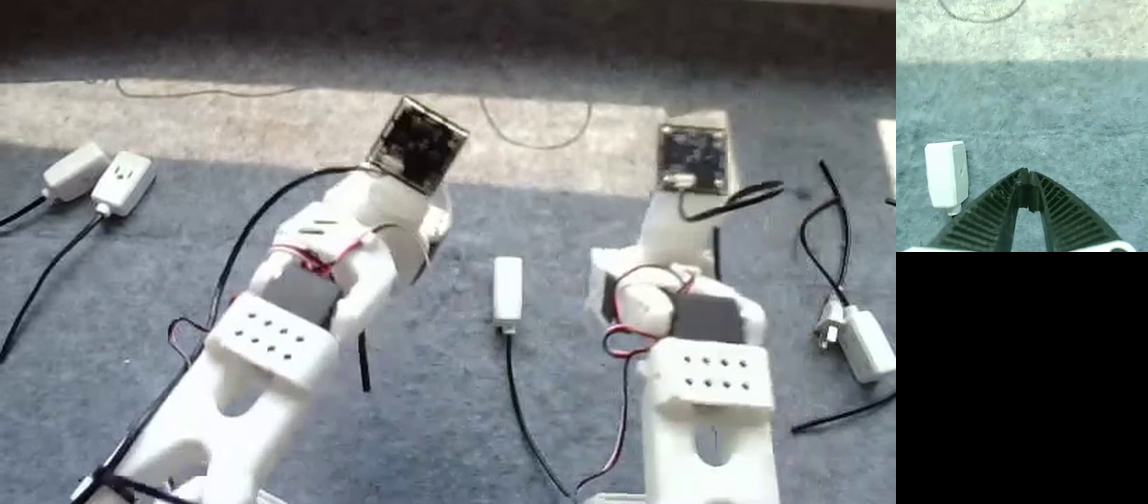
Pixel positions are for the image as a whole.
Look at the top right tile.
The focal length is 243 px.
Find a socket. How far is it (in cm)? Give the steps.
Pixel: (947, 173)
Edge pixels: (944, 142), (950, 215)
Apparent size = sqrt((950 - 944)^2 + (215 - 142)^2) = 73 px
Actual size ≈ 5.8 cm
Depth = focal length * actual size / apparent size = 243 * 5.8 / 73 = 19.3 cm
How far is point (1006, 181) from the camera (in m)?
0.112
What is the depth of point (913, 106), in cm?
21.3
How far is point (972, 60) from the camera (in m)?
0.220
